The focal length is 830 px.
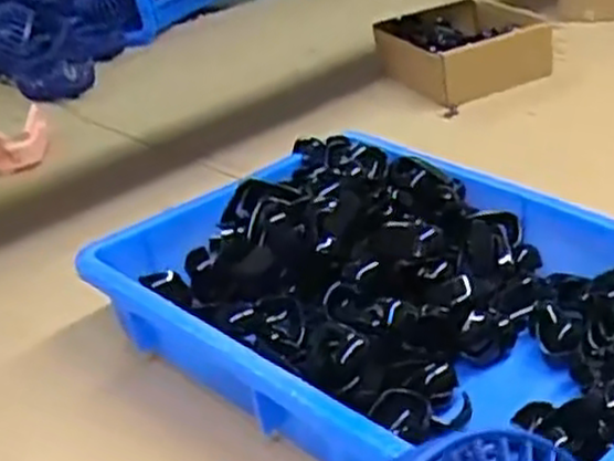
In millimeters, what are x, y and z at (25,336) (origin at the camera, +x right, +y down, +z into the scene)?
(-188, 74, 602)

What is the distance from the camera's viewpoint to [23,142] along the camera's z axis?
0.875 meters

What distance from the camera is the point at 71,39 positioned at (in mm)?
1209

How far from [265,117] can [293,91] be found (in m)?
0.058

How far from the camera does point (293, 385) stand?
0.408m

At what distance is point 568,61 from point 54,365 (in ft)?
2.115

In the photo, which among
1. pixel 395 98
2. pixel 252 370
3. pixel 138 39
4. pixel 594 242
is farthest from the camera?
pixel 138 39

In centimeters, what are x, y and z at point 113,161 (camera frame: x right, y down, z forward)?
(-18.0, -6.3, 84.4)

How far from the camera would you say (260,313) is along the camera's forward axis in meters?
0.516

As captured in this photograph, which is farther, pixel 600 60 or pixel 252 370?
pixel 600 60

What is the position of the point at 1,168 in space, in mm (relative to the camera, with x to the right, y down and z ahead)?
(-286, -56, 866)

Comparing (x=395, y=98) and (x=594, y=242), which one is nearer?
(x=594, y=242)

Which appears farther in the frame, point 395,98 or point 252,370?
point 395,98

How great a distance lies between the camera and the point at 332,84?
37.91 inches

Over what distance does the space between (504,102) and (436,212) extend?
327 mm

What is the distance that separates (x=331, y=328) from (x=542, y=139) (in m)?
0.429

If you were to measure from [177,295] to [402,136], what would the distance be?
36.3 cm

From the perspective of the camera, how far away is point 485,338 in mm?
474

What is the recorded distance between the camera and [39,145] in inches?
34.63

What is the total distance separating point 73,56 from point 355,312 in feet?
2.647

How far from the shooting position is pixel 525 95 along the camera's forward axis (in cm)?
85.0

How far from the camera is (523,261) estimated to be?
554mm

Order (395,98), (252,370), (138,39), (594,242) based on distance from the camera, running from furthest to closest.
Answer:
(138,39) > (395,98) > (594,242) > (252,370)
